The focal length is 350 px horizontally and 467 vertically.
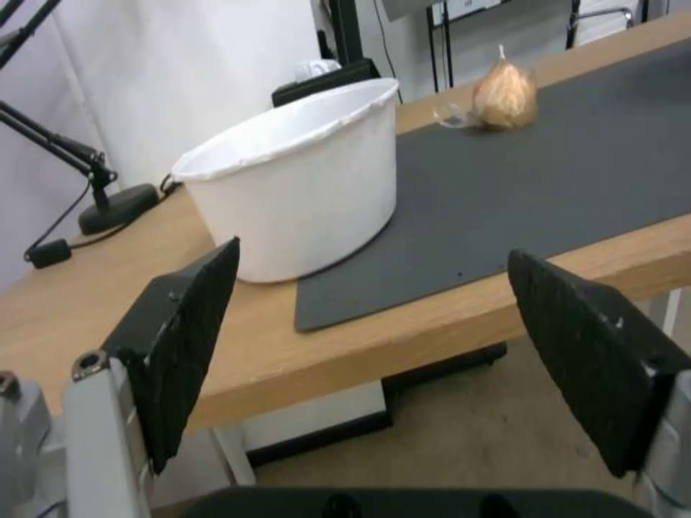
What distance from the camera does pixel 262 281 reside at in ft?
1.053

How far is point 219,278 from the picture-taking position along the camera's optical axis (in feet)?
0.361

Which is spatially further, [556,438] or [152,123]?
[556,438]

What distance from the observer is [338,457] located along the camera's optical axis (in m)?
1.118

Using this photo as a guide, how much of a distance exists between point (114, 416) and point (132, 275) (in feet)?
1.450

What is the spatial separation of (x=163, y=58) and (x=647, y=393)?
36.44 inches

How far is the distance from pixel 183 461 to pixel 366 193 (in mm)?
1099

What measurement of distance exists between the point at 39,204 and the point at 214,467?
738 millimetres

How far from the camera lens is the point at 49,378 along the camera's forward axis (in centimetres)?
30.7

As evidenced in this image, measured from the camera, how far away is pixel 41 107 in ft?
2.483

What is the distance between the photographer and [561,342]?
97mm

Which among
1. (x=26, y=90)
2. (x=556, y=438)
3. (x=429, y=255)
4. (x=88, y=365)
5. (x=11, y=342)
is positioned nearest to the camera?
(x=88, y=365)

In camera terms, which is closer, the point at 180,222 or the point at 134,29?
the point at 180,222

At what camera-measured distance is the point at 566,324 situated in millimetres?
95

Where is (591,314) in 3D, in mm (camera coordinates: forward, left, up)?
(86, -61, -10)

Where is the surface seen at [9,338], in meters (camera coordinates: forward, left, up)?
(0.392, 0.380, -0.066)

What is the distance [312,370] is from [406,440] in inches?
37.56

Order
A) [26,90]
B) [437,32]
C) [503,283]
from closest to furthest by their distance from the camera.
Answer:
[503,283], [26,90], [437,32]

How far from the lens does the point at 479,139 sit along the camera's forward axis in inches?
18.61

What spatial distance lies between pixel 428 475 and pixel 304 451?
0.410m

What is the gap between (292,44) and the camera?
30.93 inches

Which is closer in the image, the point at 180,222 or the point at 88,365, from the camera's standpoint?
the point at 88,365

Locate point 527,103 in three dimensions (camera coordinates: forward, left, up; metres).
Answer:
(0.452, -0.236, 0.154)
